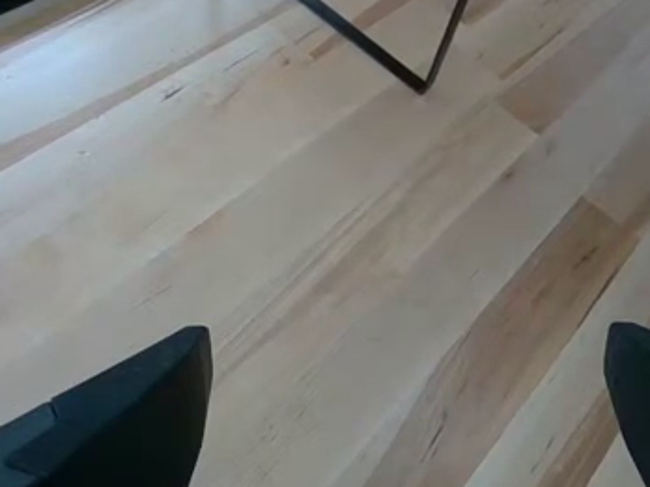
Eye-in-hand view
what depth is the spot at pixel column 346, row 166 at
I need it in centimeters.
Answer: The distance between the lens and the spot at pixel column 346, row 166 is 34.6 cm.
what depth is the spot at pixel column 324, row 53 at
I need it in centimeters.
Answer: The distance between the lens and the spot at pixel column 324, row 53 is 38.8 cm.
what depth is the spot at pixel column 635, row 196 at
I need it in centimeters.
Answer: The distance between the lens and the spot at pixel column 635, row 196 is 36.8 cm.
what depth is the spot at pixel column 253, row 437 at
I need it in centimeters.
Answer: The distance between the lens and the spot at pixel column 253, row 437 is 26.4 cm.
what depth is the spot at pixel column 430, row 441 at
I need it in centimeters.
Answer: The distance between the lens and the spot at pixel column 430, row 441 is 27.4 cm.
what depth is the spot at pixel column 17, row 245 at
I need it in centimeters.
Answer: The distance between the lens and the spot at pixel column 17, row 245 is 29.2 cm.
